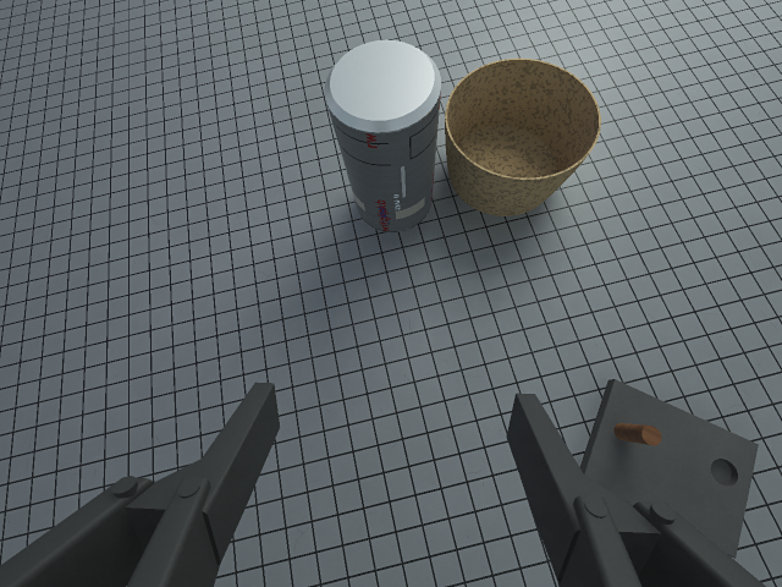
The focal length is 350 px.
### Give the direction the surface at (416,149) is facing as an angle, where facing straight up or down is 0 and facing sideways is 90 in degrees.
90°.

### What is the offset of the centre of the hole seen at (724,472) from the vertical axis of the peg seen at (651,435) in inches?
2.5 inches.

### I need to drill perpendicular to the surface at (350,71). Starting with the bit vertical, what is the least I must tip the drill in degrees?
0°.

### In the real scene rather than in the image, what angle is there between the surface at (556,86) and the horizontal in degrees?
85°.

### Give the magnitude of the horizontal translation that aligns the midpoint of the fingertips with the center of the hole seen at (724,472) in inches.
8.1 inches.

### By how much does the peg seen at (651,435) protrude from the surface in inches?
1.2 inches.

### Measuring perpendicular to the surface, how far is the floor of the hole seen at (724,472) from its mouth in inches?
0.2 inches.

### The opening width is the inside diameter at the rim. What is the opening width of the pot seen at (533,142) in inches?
4.2 inches.

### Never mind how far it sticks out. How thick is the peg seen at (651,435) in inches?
0.4 inches.

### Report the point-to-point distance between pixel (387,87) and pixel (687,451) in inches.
11.5 inches.

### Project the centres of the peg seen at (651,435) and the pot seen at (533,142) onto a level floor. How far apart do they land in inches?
8.8 inches.

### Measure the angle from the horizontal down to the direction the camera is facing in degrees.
72°.

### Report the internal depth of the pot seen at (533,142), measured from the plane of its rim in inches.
2.3 inches.

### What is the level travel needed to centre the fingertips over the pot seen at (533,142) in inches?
8.7 inches.

